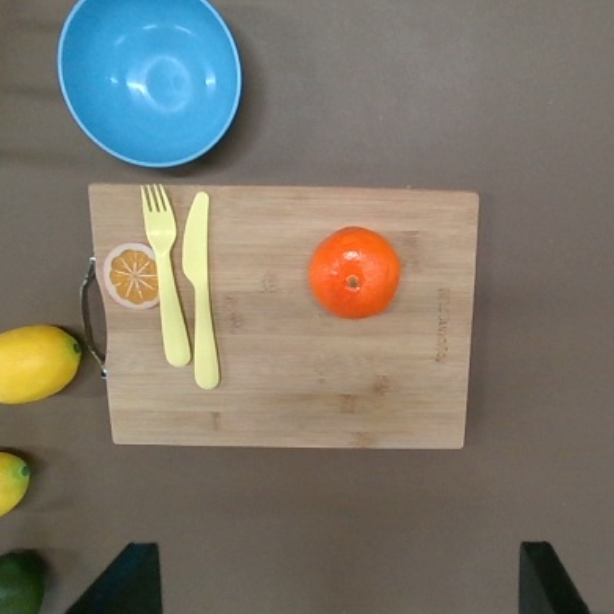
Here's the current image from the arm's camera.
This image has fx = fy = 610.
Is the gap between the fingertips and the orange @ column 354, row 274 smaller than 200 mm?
nope
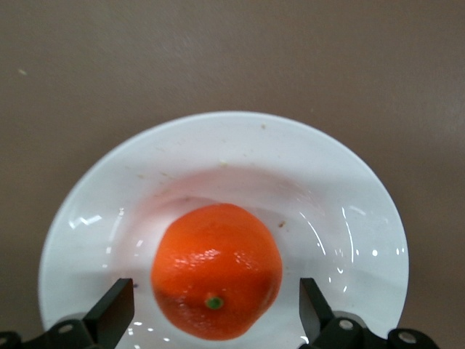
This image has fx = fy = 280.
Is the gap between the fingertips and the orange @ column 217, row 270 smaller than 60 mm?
yep
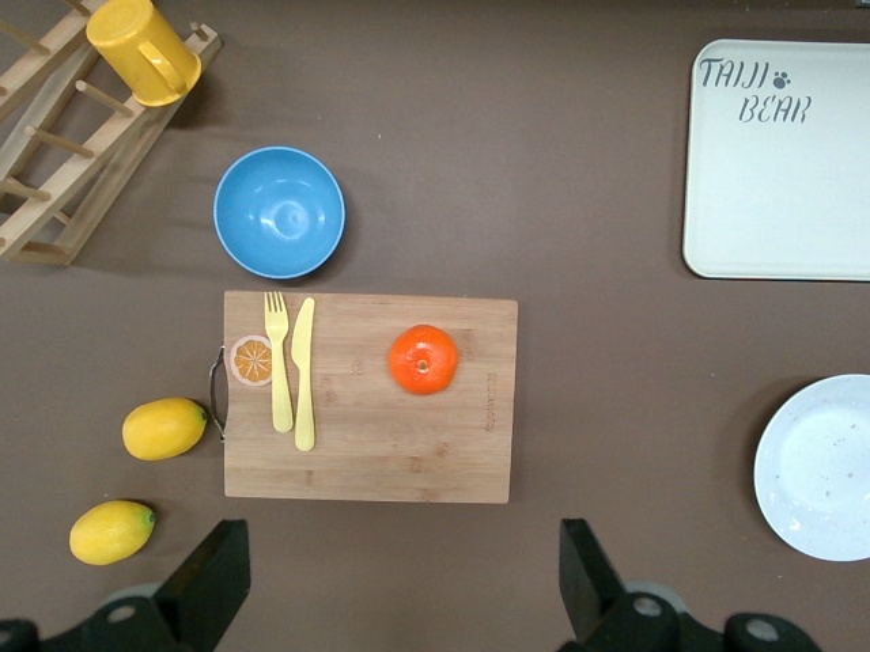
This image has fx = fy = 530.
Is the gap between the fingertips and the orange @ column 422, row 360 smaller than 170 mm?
nope
